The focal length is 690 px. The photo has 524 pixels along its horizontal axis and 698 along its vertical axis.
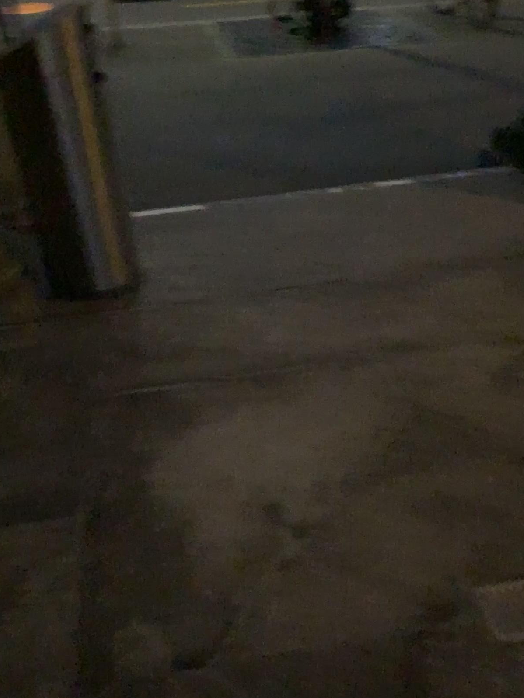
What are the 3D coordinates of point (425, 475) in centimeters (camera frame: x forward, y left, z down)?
(190, -45, 35)

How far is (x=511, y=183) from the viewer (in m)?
3.44

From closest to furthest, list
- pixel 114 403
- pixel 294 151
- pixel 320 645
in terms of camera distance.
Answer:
pixel 320 645, pixel 114 403, pixel 294 151

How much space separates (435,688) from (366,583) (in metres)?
0.27

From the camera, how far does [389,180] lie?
12.2ft

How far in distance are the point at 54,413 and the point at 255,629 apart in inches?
39.4

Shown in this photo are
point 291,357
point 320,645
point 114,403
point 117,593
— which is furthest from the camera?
point 291,357

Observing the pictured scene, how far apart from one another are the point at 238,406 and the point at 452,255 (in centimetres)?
125

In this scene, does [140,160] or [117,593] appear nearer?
[117,593]

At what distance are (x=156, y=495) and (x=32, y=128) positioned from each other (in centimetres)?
134

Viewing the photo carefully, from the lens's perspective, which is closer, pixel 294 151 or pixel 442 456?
pixel 442 456

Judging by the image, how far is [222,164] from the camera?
4.34m

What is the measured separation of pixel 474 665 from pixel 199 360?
4.25ft

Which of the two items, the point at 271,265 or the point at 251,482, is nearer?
the point at 251,482

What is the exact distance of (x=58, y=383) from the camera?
232 centimetres

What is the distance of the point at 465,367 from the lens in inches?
89.1

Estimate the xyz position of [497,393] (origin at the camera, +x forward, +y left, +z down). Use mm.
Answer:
(2149, -731, 138)

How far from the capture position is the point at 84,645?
154cm

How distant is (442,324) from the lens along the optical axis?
2473mm

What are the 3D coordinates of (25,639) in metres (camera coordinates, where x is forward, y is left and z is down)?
(1.56, 0.53, 0.65)

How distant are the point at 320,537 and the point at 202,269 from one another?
147 centimetres

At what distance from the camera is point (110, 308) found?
2.68 m

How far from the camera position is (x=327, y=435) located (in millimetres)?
2048
